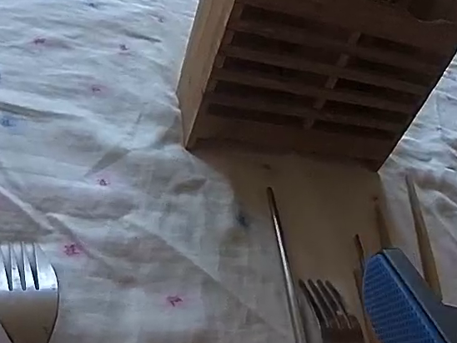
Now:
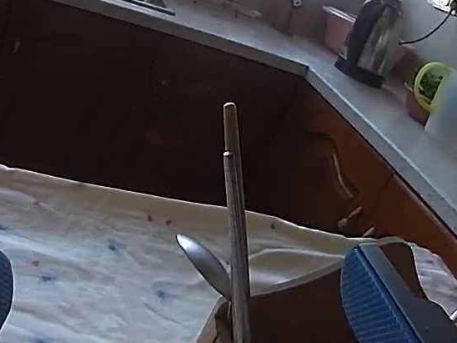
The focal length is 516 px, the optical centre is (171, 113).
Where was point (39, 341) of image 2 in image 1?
[92, 4]
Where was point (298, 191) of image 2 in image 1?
out of view
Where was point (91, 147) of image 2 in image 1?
out of view
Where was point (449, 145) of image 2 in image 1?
out of view
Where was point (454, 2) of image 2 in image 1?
out of view
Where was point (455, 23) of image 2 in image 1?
out of view
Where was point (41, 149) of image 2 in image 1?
out of view
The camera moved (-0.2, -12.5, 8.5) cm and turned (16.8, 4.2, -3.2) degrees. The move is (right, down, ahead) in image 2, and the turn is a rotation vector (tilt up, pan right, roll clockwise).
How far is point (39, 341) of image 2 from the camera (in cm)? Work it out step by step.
Match in image 1: (92, 4)
Lens distortion: too large to triangulate
Estimated depth ≈ 31.3 cm
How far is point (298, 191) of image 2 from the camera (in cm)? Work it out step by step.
Match in image 1: out of view, so can't triangulate
Estimated depth ≈ 113.4 cm
